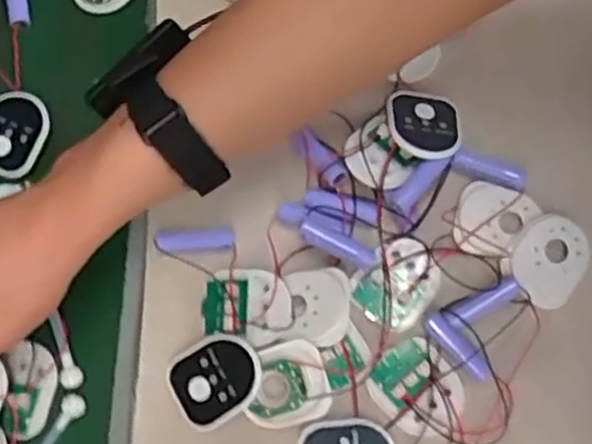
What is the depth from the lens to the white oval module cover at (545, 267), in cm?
47.0
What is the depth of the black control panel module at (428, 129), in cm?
48.7
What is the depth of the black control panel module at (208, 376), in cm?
45.1
